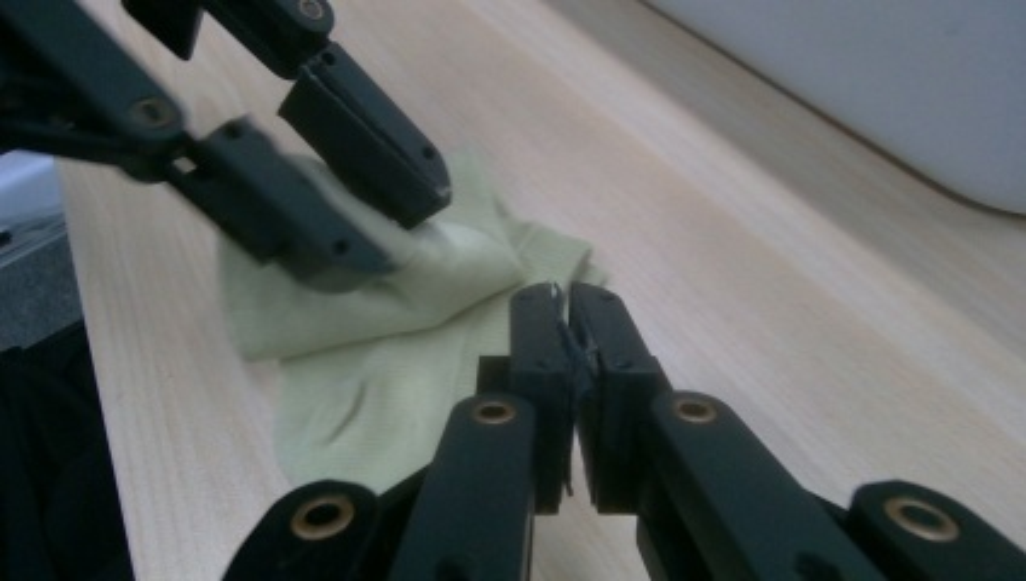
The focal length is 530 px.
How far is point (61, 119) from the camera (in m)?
0.086
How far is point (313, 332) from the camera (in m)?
0.152
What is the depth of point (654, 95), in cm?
19.7
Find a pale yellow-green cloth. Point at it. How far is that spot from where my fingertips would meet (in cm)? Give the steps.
Where the fingertips would meet: pixel (553, 321), depth ≈ 11.2 cm
Pale yellow-green cloth: pixel (376, 347), depth ≈ 15.5 cm
Forward = object depth - fingertip depth = 15.5 - 11.2 = 4.3 cm
Right of the fingertips ≈ -4.9 cm
Down from the fingertips ≈ 1.0 cm
Distance = sqrt(forward^2 + right^2 + down^2) = sqrt(4.3^2 + (-4.9)^2 + 1.0^2) = 6.6 cm
